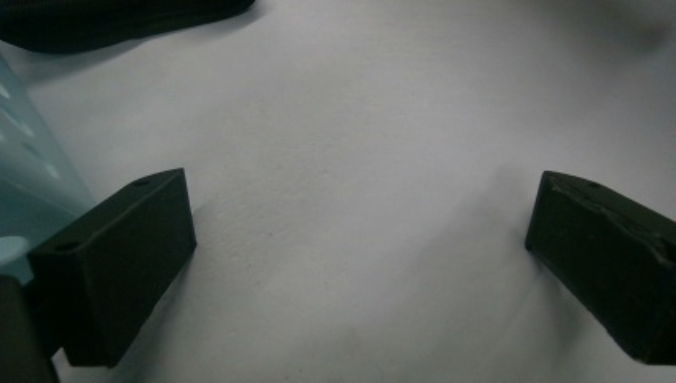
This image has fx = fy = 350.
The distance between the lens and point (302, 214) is 100 mm.
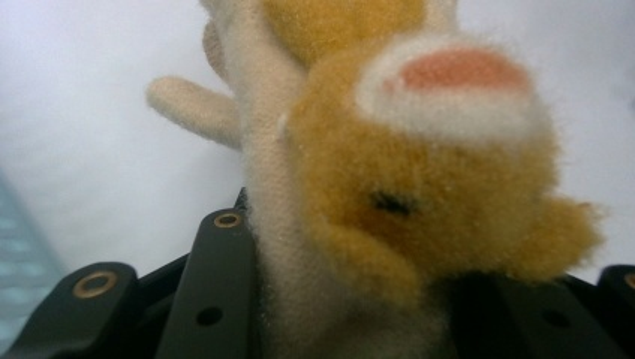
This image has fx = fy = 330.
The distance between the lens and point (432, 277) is 64 mm.
